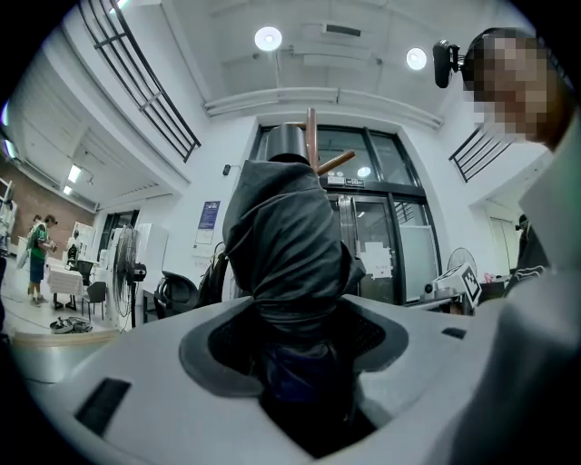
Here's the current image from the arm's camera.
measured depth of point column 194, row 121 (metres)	2.1
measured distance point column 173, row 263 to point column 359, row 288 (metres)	2.7
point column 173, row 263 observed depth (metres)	1.6
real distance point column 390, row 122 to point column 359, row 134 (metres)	0.9
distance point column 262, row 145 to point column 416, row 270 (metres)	3.9
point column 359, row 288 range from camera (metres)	1.7
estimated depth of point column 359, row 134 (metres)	2.7
